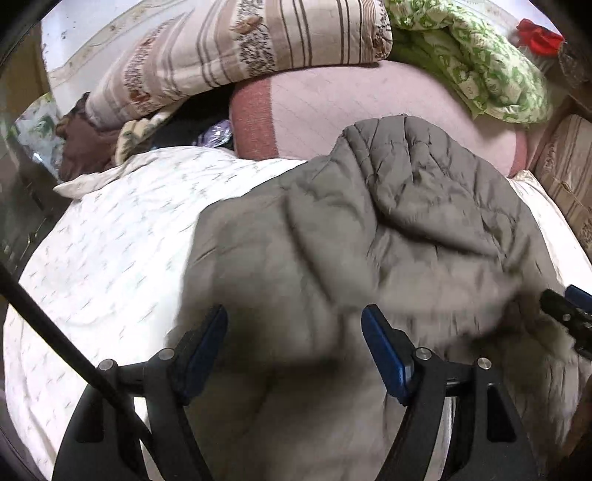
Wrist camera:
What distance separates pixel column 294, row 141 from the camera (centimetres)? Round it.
approx. 42 centimetres
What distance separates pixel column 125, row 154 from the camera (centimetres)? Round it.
approx. 41 centimetres
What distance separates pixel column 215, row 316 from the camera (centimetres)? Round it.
approx. 10 centimetres
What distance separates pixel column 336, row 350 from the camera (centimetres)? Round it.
approx. 14 centimetres
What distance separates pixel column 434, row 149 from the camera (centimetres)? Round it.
approx. 19 centimetres
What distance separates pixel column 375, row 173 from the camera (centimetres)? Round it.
approx. 18 centimetres
